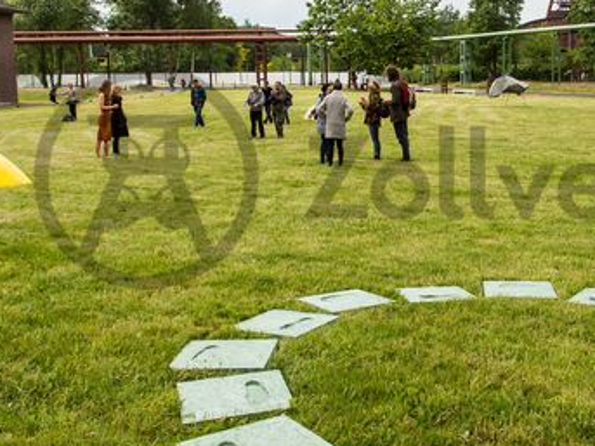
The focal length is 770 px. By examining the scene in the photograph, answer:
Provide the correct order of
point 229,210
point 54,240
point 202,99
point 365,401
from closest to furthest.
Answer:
point 365,401, point 54,240, point 229,210, point 202,99

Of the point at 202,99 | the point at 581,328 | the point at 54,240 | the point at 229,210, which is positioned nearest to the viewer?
the point at 581,328

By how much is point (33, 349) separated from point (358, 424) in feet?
7.17

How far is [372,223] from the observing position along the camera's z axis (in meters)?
8.76

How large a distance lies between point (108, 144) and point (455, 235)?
11.4 m

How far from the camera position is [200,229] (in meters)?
8.60

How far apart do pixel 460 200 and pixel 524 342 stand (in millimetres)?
5669

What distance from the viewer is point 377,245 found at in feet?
24.9

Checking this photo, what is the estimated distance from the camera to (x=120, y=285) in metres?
6.30

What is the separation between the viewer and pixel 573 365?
4.17 metres

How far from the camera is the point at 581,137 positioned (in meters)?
18.8

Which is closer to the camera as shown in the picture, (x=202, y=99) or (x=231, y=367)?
(x=231, y=367)

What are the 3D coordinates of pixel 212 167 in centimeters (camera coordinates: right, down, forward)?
(-153, -105, 1464)

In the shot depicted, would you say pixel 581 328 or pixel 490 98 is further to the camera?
pixel 490 98

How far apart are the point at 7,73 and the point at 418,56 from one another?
28.8 metres

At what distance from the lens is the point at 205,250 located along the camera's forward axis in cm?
755

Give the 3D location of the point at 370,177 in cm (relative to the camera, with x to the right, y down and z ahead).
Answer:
(121, -74, 1257)

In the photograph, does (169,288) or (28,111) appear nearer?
(169,288)

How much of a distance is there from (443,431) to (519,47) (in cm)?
7026

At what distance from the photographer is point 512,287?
5.83 meters

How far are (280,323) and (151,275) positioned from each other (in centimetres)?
179

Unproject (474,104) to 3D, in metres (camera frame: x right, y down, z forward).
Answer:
(8.00, -5.35, 33.84)

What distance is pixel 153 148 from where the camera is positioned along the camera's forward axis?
60.4 feet
